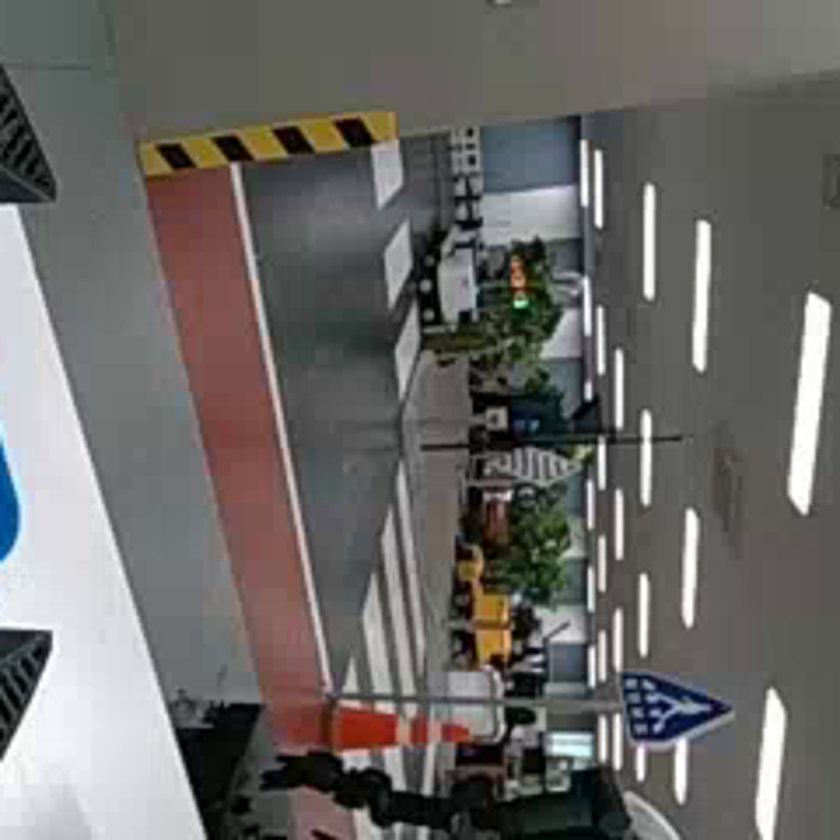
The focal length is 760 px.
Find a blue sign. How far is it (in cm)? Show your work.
Location: (670, 712)
Edge pixels: (624, 710), (733, 710)
Size in pixels = 733 - 624 = 109 px
True size: about 48.1 cm
Distance = focal length * true size / size in pixels = 760 * 48.1 / 109 = 335.4 cm
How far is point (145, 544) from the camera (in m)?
2.252
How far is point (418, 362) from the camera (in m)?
8.710
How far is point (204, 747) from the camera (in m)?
2.062
